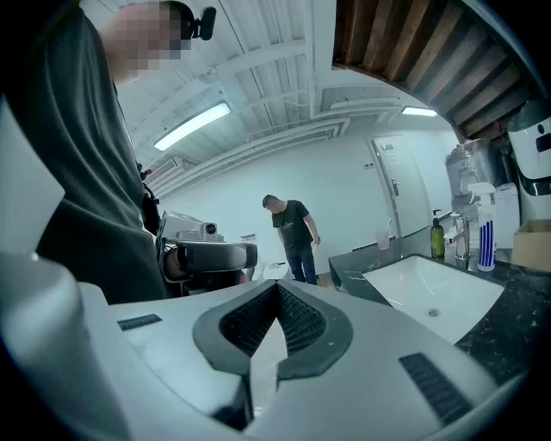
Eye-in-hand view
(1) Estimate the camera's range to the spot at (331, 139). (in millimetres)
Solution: 2252 millimetres
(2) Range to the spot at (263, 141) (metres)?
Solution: 2.053 metres
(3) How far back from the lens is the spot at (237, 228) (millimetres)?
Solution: 2564 millimetres
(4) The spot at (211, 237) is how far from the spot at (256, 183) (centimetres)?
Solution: 243.2 centimetres
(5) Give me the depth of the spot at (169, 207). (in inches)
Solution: 117.7 inches
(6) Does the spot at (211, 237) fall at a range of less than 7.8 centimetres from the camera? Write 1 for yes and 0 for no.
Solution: 0
